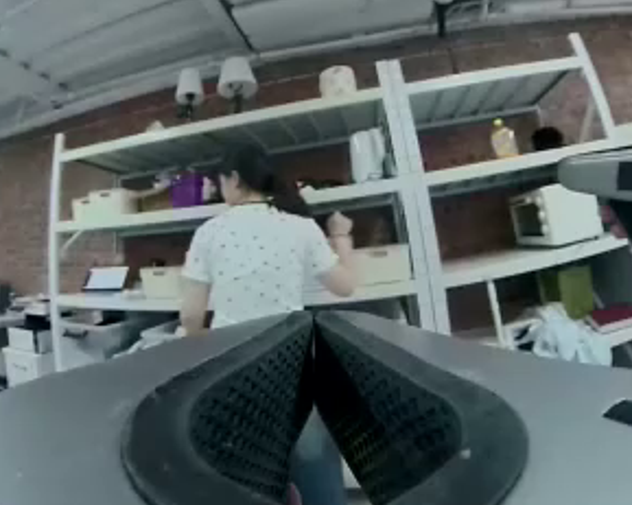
Work out how far the point at (x=239, y=92) is from the camera's viewpoint. (Unit: metres) Use a full sentence. From the viewpoint of this photo, the point at (x=239, y=92) is 1.55 metres away.
If I'm looking through this camera, how far away is the point at (x=534, y=119), in metres? Use a full sentence. Looking through the camera, the point at (x=534, y=119) is about 1.75 metres away.
i need the depth for the point at (x=414, y=361)
(Unit: metres) Use a full sentence. The camera is separated from the point at (x=414, y=361) by 0.08 metres.
Estimate, in the real 3D scene, the distance from the point at (x=591, y=239) to the point at (x=534, y=119). (Unit: metres) Use a full sentence. The point at (x=591, y=239) and the point at (x=534, y=119) are 0.94 metres apart.
Say the depth of the point at (x=591, y=239). (Unit: metres) Use a full sentence. The distance from the camera to the point at (x=591, y=239) is 1.26 metres.
